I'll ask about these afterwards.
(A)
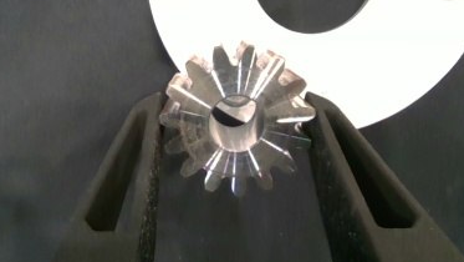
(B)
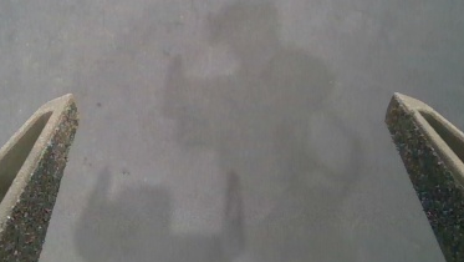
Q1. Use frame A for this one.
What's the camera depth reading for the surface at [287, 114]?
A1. It's roughly 11.0 cm from the lens.

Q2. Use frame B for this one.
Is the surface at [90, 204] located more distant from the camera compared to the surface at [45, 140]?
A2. Yes.

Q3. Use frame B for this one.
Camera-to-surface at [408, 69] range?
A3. The surface at [408, 69] sits about 38.1 cm away.

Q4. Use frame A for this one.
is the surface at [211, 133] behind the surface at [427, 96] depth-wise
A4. No.

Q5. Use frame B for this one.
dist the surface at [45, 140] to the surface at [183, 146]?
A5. 23.2 cm or so.

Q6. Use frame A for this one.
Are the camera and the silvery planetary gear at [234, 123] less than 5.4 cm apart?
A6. No.

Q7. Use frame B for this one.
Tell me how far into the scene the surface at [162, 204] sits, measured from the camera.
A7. That's 32.1 cm.

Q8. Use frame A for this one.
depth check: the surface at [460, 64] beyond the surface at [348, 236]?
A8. Yes.

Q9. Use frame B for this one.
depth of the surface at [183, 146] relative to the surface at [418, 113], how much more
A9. About 21.4 cm.

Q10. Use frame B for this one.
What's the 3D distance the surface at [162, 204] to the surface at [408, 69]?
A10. About 25.1 cm apart.

